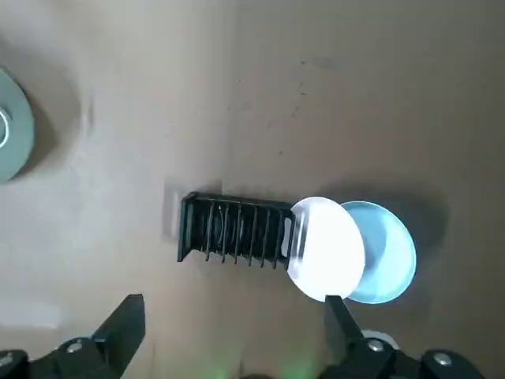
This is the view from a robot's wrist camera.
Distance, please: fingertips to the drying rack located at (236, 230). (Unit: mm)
440 millimeters
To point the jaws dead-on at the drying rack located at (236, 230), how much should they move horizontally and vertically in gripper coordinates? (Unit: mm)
left 27 millimeters, then down 72 millimeters
